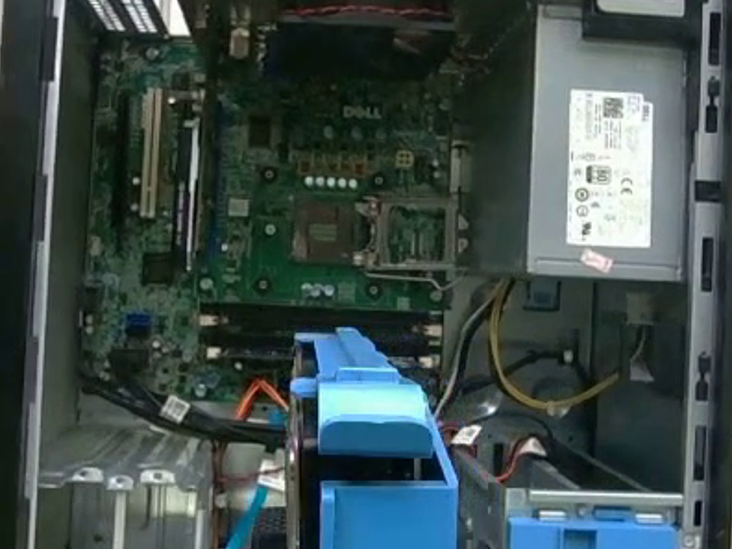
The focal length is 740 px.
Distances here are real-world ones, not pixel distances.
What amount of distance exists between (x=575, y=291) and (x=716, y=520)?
0.20 m

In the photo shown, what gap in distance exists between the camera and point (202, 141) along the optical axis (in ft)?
1.38

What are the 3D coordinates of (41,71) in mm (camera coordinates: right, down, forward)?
(-152, -96, 331)

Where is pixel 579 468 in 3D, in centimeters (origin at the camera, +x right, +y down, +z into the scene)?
(12.5, 11.4, 44.4)

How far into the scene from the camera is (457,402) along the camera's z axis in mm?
514

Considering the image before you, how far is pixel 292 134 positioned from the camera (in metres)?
0.50

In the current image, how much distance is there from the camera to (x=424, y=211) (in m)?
0.51

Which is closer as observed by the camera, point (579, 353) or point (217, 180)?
point (217, 180)

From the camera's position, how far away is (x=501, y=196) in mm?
416

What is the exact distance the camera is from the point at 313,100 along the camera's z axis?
50.0cm

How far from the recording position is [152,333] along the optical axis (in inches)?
19.02

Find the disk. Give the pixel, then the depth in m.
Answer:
(376, 518), 0.109 m

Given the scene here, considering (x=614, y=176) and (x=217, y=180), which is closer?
(x=614, y=176)

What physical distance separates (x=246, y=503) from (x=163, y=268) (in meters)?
0.16

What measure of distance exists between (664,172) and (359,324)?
0.689 ft

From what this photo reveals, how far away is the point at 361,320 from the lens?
1.620ft

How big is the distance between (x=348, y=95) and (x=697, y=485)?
31.4cm

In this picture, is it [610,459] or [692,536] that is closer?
[692,536]
